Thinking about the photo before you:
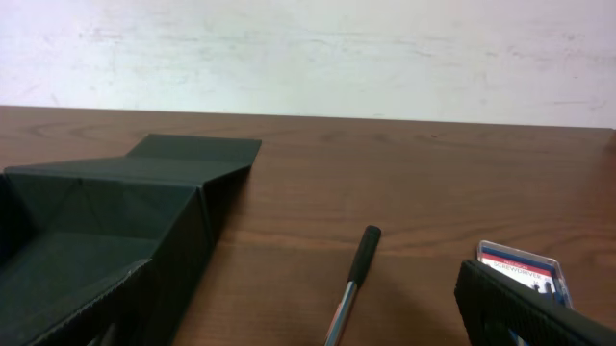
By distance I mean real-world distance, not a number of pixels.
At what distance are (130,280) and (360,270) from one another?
256mm

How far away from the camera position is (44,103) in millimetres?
626

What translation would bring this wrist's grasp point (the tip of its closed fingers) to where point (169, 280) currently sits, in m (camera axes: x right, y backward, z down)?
(-0.101, -0.139, 0.047)

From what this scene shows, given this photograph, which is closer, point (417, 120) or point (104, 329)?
point (104, 329)

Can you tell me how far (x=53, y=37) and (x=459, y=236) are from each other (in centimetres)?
72.9

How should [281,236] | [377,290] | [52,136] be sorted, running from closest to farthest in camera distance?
1. [377,290]
2. [281,236]
3. [52,136]

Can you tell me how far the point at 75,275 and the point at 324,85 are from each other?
0.458m

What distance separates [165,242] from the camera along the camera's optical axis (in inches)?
8.82

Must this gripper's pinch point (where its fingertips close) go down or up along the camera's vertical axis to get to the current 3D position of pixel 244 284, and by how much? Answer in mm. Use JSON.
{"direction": "down", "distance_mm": 71}

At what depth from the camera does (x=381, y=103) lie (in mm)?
586

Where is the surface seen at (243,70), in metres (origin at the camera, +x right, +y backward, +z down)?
(-0.113, -0.568, -0.184)

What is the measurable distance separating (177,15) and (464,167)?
20.77 inches

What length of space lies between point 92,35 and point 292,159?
1.396 ft

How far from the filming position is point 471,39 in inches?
20.49

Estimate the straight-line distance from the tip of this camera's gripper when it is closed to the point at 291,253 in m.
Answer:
0.235

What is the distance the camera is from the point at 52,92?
61.2cm

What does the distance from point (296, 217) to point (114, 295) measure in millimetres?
299

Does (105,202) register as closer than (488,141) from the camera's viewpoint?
Yes

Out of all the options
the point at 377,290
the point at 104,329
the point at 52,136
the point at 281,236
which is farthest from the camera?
the point at 52,136

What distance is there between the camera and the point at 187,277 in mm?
264

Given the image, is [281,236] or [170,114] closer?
[281,236]

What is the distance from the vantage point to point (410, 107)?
588 millimetres

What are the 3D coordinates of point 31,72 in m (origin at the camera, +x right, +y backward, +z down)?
(-0.524, -0.592, -0.190)

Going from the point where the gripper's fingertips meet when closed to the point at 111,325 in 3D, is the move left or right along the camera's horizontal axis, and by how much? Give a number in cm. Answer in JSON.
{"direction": "left", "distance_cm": 4.7}

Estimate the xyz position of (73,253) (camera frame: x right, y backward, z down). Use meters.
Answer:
(-0.235, -0.313, 0.083)

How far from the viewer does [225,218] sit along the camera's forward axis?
36.6 cm

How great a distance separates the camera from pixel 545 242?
1.123 feet
